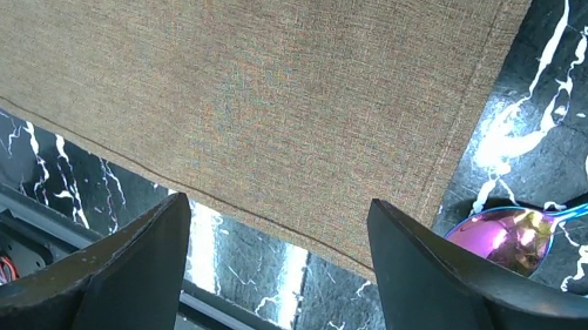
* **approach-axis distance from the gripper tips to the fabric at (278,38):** 105 mm
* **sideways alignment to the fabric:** 2 mm to the right
